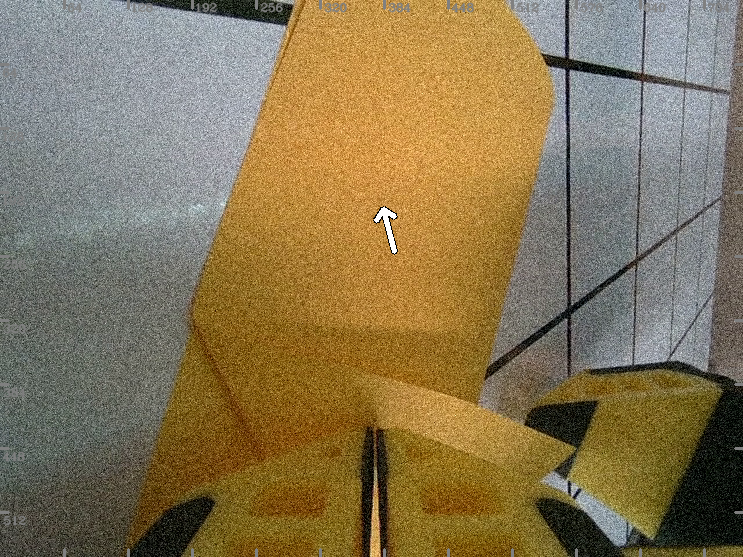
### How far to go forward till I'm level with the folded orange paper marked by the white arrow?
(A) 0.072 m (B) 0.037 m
B

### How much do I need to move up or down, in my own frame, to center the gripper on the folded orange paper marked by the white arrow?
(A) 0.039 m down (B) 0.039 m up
B

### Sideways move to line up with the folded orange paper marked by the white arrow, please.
0.002 m right

